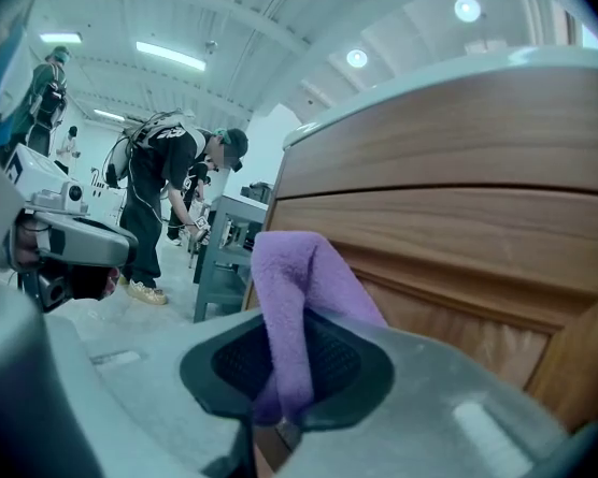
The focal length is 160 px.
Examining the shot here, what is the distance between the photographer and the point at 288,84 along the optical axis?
5.546 ft

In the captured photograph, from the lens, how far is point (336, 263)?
0.100 m

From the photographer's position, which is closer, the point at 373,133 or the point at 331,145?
the point at 373,133

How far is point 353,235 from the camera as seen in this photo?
0.098 m

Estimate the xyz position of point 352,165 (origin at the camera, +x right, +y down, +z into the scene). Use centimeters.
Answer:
(3.8, -5.2, 10.6)

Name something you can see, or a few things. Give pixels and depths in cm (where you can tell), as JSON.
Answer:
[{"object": "cloth", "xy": [298, 272], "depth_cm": 9.2}, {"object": "cabinet", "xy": [463, 219]}, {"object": "person", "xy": [158, 186]}]

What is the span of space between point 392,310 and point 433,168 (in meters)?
0.076

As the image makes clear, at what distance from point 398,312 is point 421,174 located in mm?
72

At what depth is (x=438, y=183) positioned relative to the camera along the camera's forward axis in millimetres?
62

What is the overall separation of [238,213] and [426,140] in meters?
0.878

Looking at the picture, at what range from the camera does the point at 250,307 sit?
185 mm

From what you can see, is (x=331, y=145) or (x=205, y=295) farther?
(x=205, y=295)

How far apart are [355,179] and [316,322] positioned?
9.2 centimetres

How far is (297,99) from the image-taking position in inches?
138.38

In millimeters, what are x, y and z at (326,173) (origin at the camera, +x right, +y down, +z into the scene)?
(23, -54, 127)

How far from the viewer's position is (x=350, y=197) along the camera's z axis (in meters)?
0.104

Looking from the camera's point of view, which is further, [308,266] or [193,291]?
[193,291]

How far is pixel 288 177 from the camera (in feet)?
0.568
